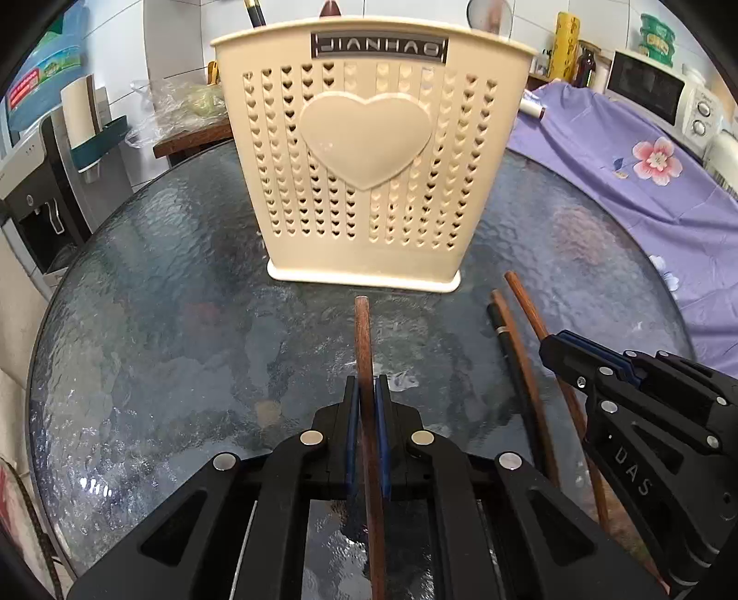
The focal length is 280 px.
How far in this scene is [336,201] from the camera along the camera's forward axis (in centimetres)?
14.1

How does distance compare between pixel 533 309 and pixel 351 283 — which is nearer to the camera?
pixel 533 309

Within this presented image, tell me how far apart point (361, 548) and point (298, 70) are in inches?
8.11

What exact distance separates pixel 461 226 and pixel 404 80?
0.08 meters

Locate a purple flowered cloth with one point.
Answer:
(646, 175)

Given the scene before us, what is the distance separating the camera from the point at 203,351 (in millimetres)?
153

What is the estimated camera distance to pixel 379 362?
0.506 ft

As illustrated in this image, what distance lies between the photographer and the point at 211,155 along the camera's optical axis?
14.13 inches

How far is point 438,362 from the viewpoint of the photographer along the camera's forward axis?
15.5cm

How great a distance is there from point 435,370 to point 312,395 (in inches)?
2.67

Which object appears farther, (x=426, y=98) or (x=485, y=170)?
(x=485, y=170)

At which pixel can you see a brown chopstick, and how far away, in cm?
[362, 333], 14.5 cm

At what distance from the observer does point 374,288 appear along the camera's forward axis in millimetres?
186

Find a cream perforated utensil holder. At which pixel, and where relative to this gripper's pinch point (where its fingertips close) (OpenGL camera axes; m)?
(369, 170), offset (0.000, 0.100, 0.009)

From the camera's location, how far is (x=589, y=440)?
61mm

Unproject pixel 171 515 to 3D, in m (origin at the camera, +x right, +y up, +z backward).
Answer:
(-0.047, -0.049, -0.041)

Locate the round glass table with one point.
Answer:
[138,323]

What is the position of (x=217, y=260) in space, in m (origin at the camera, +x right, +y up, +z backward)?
(-0.121, 0.040, -0.202)

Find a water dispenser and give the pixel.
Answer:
(36, 194)

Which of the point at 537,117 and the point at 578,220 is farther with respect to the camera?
the point at 537,117

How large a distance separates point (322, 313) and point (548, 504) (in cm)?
15.3

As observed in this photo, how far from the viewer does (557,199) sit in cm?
30.8
